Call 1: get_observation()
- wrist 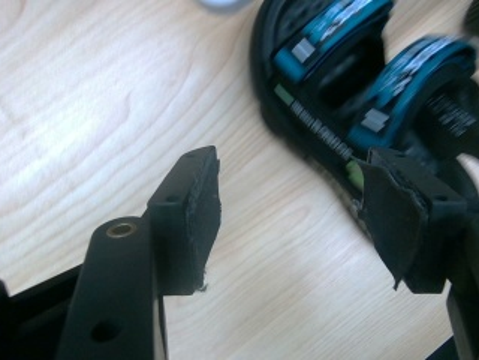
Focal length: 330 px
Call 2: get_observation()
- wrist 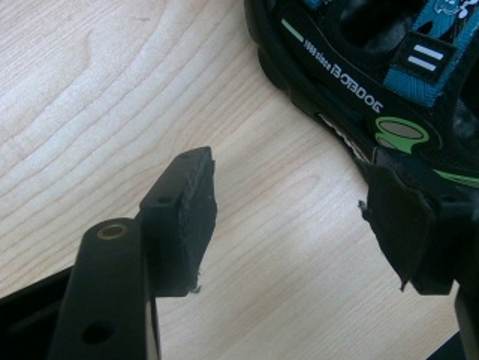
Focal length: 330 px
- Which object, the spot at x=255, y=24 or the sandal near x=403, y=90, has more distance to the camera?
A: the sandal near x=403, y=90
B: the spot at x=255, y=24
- B: the spot at x=255, y=24
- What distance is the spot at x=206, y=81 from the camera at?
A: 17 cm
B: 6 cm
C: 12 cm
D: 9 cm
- A: 17 cm
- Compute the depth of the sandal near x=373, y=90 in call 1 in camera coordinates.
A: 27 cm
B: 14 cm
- B: 14 cm
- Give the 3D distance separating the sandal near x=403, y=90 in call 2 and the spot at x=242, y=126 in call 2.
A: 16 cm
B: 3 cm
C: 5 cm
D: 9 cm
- D: 9 cm
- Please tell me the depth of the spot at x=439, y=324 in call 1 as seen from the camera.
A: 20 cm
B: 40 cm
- A: 20 cm
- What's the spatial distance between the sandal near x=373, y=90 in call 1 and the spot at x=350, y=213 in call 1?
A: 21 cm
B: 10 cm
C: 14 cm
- B: 10 cm
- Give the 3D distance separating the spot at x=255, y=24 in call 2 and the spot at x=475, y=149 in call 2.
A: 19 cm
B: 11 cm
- B: 11 cm
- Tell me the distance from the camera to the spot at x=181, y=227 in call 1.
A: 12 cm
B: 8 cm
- B: 8 cm
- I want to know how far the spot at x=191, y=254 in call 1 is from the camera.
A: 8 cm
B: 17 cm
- A: 8 cm
